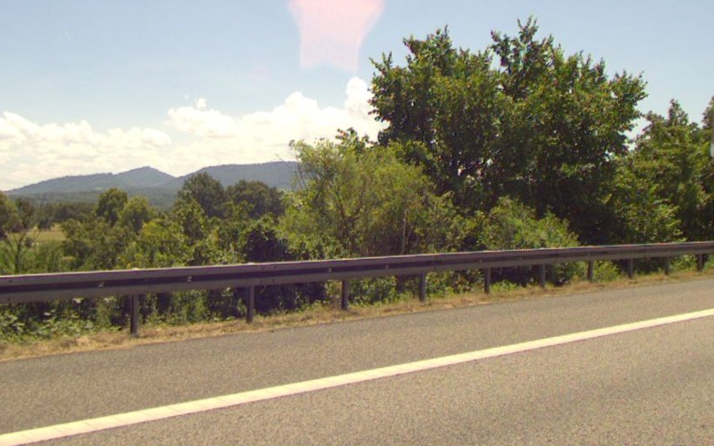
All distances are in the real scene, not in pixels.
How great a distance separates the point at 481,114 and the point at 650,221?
6559 mm

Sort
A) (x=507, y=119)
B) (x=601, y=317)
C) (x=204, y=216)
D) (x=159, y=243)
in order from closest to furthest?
1. (x=601, y=317)
2. (x=159, y=243)
3. (x=204, y=216)
4. (x=507, y=119)

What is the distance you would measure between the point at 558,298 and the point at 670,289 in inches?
117

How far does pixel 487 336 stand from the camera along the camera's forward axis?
409 inches

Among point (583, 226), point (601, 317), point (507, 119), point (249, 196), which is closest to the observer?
point (601, 317)

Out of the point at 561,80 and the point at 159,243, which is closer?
the point at 159,243

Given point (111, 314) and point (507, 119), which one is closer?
point (111, 314)

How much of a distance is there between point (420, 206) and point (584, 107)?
36.4 feet

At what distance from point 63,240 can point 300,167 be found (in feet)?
21.9

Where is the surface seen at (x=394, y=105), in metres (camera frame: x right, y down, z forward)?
(1.20, -3.86, 29.39)

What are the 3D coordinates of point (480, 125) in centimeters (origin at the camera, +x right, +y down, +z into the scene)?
(376, -292, 2728)

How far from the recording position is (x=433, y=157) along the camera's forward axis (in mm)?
26334

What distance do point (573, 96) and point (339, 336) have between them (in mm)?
21158

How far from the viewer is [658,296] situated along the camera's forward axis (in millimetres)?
15765

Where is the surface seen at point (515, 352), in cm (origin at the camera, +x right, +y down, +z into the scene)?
(166, 132, 944)

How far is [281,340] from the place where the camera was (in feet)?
32.3

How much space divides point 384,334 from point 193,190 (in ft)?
26.9

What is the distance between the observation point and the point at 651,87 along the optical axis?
96.0ft

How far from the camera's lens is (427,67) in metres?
27.7

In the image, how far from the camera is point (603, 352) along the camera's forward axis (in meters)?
9.47

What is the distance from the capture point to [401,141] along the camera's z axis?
88.3ft

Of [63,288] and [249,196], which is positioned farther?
[249,196]

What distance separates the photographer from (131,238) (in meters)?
16.4
